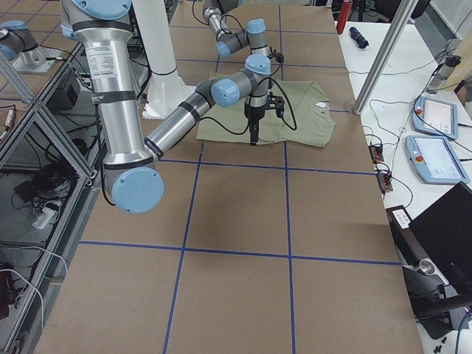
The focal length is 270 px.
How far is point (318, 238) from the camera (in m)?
1.046
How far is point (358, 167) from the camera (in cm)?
124.0
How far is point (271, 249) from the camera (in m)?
1.018
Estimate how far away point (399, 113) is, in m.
1.594
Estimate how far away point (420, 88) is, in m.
1.689
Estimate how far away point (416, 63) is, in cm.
187.9
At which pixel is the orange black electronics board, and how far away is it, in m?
(384, 177), 1.283 m
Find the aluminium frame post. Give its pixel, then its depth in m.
(404, 12), 1.019 m
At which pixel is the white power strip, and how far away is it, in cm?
(47, 214), 184.7 cm
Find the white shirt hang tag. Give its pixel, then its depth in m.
(320, 104), 1.473 m
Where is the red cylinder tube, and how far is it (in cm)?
(345, 10), 197.6 cm
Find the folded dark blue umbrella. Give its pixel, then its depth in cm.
(362, 43), 196.6 cm
